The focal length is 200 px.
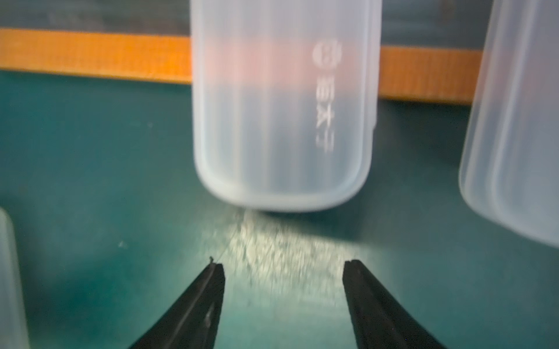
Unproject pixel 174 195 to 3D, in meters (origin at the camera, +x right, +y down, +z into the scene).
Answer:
(-0.070, 0.016, 0.133)

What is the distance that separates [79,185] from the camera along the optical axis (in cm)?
13.9

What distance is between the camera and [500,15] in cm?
8.8

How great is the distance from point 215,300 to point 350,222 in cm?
8.4

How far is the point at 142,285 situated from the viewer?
0.142m

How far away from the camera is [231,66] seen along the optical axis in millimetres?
82

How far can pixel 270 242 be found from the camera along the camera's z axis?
0.129 m

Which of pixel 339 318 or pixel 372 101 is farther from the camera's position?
pixel 339 318

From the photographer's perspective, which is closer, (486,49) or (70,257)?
(486,49)

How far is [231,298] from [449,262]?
14.0cm

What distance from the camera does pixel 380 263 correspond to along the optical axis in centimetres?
12.2

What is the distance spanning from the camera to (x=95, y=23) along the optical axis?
11.8cm

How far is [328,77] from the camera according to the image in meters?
0.077

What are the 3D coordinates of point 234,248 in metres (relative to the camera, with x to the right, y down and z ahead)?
(-0.030, 0.049, 0.132)

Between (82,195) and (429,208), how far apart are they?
0.231 m

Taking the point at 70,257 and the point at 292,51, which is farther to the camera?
the point at 70,257

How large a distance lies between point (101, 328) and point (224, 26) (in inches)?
8.43
